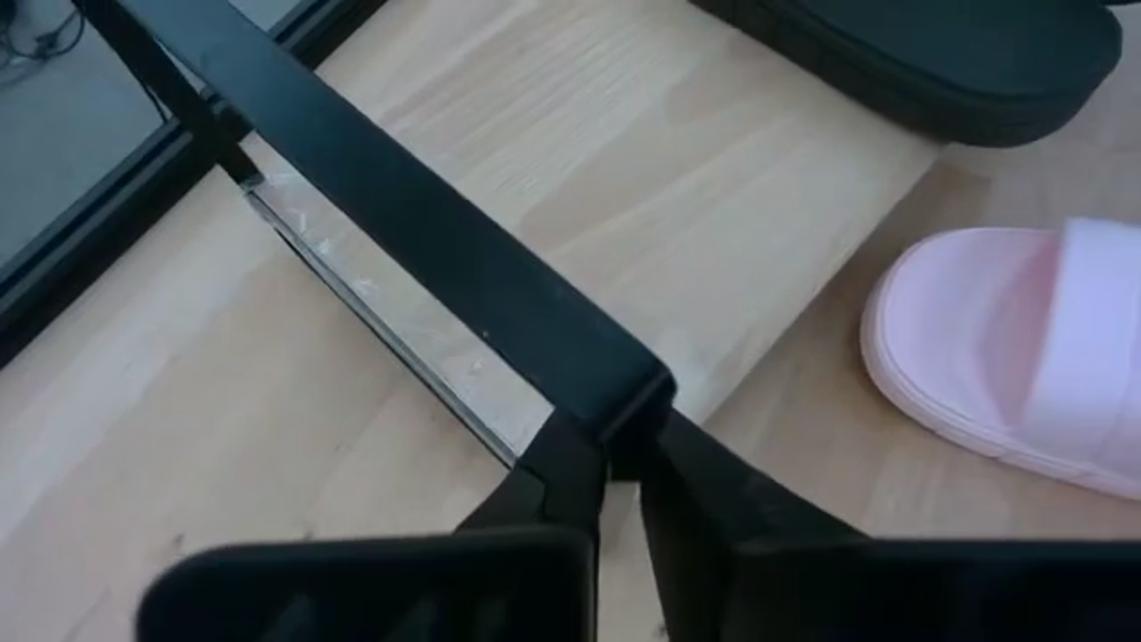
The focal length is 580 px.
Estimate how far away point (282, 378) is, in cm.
25.1
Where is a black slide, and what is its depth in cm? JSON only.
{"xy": [981, 70], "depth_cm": 21.9}
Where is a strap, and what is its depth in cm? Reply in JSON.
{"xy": [1083, 377], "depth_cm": 18.8}
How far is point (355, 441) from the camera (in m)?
0.238
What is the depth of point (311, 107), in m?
0.096
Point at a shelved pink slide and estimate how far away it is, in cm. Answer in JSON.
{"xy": [1001, 341], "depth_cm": 22.0}
